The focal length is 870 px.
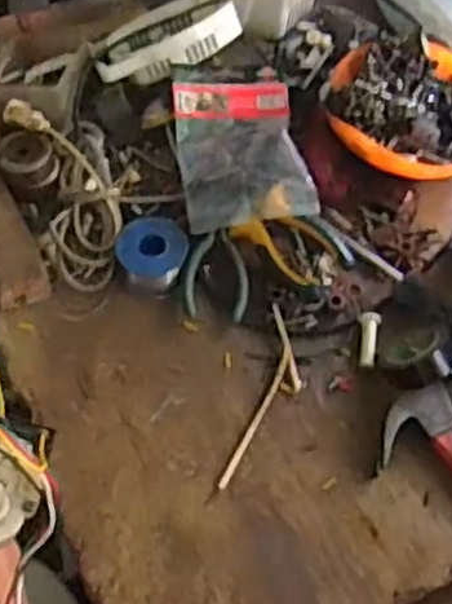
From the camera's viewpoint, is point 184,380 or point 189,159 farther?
point 189,159

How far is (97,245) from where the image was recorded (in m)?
0.683

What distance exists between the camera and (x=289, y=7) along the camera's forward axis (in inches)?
32.15

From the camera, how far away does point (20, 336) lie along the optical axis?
0.648 metres

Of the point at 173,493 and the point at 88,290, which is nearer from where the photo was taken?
the point at 173,493

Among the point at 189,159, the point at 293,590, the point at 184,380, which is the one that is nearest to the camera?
the point at 293,590

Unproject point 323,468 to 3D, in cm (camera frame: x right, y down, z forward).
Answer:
(6.6, 11.2, 61.0)

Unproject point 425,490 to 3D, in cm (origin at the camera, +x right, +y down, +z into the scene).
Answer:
(13.3, 12.5, 60.5)

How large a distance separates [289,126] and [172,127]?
0.100 m

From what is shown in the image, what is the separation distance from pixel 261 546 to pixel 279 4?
0.472m

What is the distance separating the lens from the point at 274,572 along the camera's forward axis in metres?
0.573

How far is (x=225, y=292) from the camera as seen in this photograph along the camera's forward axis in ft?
2.201

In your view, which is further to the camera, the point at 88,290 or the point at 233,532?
the point at 88,290

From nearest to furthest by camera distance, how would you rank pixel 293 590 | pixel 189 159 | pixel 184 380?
1. pixel 293 590
2. pixel 184 380
3. pixel 189 159

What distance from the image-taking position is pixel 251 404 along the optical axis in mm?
628

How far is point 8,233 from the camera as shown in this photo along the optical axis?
25.51 inches

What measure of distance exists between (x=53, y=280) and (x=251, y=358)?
0.163 m

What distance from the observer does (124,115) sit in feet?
2.422

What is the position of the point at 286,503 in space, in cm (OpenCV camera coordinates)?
(4.0, 13.2, 59.7)

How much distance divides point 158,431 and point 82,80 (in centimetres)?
30.8

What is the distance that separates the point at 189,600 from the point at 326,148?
38.0 centimetres

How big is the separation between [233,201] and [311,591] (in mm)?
281

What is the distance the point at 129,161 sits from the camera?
2.444 ft
